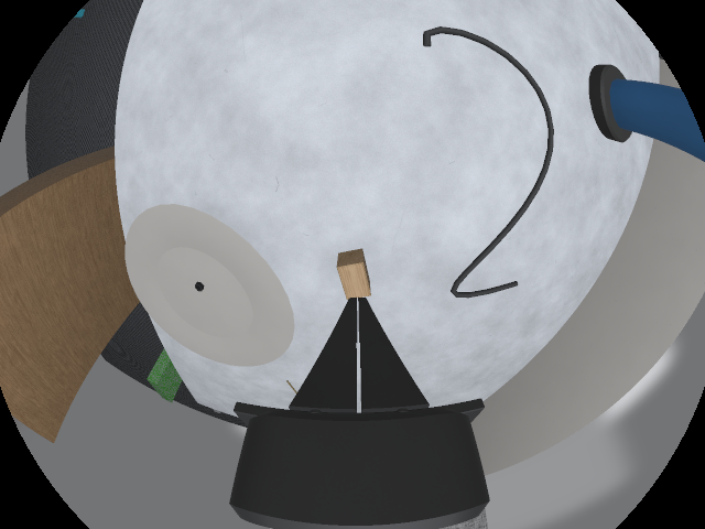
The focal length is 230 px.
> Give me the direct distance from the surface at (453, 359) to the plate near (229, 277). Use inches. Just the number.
12.2
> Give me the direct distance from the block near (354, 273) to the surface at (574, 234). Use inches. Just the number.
10.4
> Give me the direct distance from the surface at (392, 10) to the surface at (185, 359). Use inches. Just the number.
21.3
